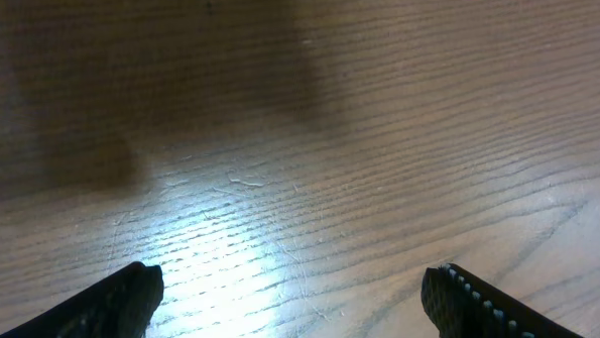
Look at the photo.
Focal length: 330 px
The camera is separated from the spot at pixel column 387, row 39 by 144 mm.
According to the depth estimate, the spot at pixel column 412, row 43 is 149 mm from the camera.
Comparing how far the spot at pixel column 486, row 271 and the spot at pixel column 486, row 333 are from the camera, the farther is the spot at pixel column 486, row 271.
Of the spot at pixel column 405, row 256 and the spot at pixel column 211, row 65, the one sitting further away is the spot at pixel column 405, row 256.
